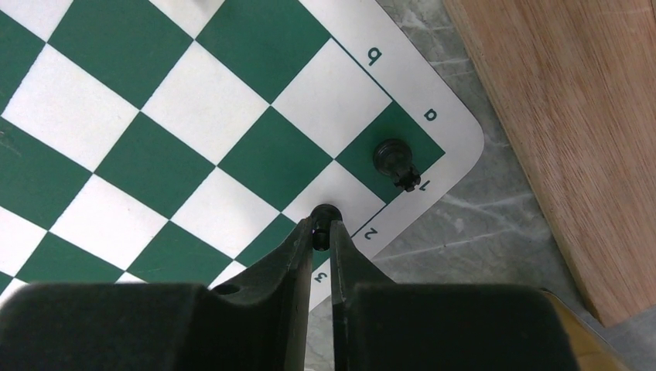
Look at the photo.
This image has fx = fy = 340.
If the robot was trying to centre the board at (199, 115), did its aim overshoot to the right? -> yes
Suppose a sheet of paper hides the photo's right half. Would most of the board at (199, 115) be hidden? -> no
